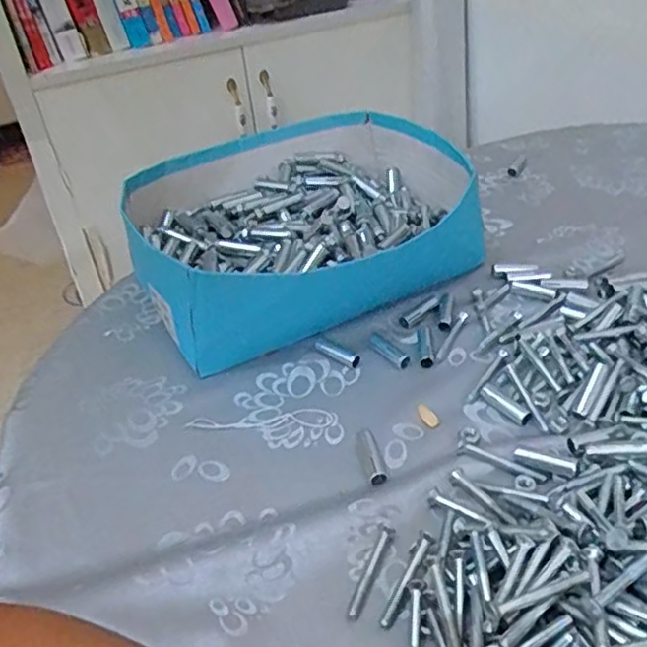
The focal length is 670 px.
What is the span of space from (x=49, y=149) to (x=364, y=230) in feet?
2.59

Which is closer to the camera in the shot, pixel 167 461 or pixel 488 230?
pixel 167 461

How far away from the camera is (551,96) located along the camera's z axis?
1.19m

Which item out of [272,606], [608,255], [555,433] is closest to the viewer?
[272,606]

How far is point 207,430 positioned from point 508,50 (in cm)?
106.5

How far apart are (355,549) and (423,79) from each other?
115.6cm

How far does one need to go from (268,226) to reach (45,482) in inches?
10.99

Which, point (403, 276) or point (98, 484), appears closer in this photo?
point (98, 484)

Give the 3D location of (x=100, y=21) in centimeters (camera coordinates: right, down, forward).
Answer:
(-39.4, -53.5, 117.1)

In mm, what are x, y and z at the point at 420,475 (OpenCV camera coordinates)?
(62, 97, 431)

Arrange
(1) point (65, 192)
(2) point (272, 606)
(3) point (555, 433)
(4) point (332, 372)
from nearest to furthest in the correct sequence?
1. (2) point (272, 606)
2. (3) point (555, 433)
3. (4) point (332, 372)
4. (1) point (65, 192)

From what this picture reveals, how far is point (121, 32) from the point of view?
1.19m

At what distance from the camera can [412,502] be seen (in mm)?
412

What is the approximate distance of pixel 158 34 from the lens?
1174mm

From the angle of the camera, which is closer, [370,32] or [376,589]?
[376,589]

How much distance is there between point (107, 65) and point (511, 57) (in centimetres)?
73.7

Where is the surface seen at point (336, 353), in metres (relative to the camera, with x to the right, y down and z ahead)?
(0.010, 0.023, 0.524)

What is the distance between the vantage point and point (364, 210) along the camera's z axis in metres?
0.62

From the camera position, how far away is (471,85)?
134.3 cm

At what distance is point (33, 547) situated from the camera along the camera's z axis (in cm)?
42.1

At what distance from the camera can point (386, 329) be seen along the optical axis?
1.776 ft

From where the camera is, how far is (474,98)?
1333 millimetres

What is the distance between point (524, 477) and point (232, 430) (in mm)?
201
